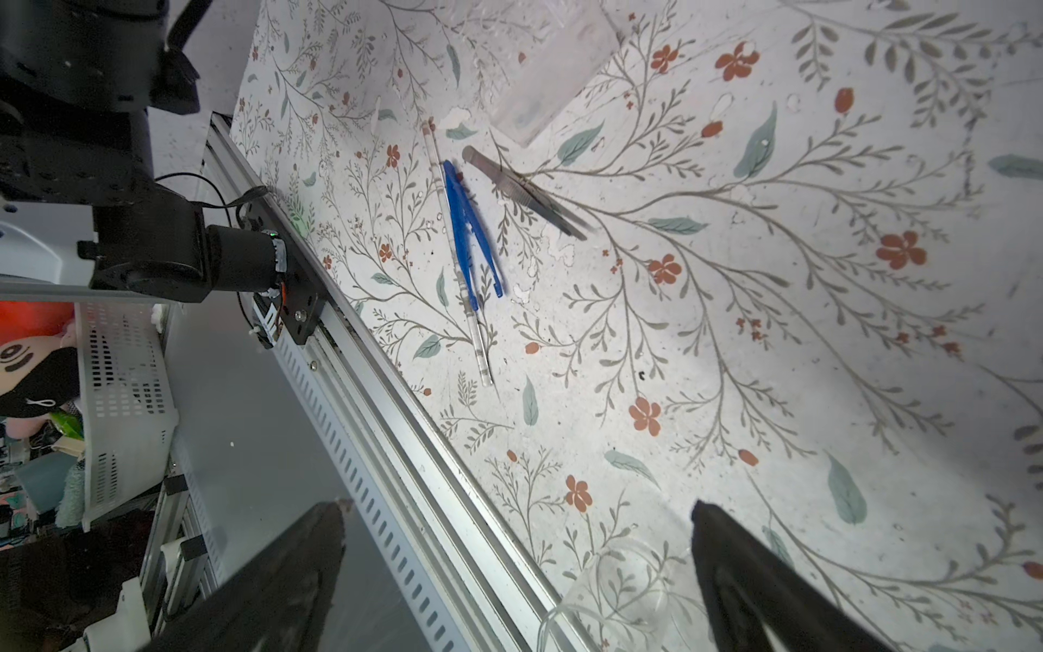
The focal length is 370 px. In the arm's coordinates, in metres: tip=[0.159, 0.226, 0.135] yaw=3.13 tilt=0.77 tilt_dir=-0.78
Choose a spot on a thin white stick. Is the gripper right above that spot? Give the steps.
Thin white stick: at (479, 344)
Going straight down, the gripper lands at: (644, 423)
Gap right in the picture ≈ -0.111 m
Gap up in the picture ≈ 0.039 m
Picture right, in the arm's axes = (cos(yaw), sin(yaw)) = (cos(3.13), sin(3.13)) = (-1.000, 0.012)
Picture up, in the arm's axes = (-sin(yaw), cos(yaw)) = (-0.012, -1.000)
Move = gap right · picture right + gap up · picture up = -0.111 · (-1.000, 0.012) + 0.039 · (-0.012, -1.000) = (0.111, -0.040) m
Target = tip + move = (0.159, 0.226) + (0.111, -0.040) = (0.270, 0.186) m
Length of the move = √(0.111² + (-0.040)²) = 0.118 m
Lined up (within 0.02 m)? 0.118 ≥ 0.02, so no
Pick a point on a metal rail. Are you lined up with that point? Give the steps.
Metal rail: at (395, 430)
Going straight down, the gripper lands at: (644, 423)
Gap right in the picture ≈ -0.208 m
Gap up in the picture ≈ -0.031 m
Picture right, in the arm's axes = (cos(yaw), sin(yaw)) = (cos(3.13), sin(3.13)) = (-1.000, 0.012)
Picture up, in the arm's axes = (-sin(yaw), cos(yaw)) = (-0.012, -1.000)
Move = gap right · picture right + gap up · picture up = -0.208 · (-1.000, 0.012) + (-0.031) · (-0.012, -1.000) = (0.208, 0.029) m
Target = tip + move = (0.159, 0.226) + (0.208, 0.029) = (0.367, 0.255) m
Length of the move = √(0.208² + 0.029²) = 0.210 m
Lined up (within 0.02 m)? 0.210 ≥ 0.02, so no
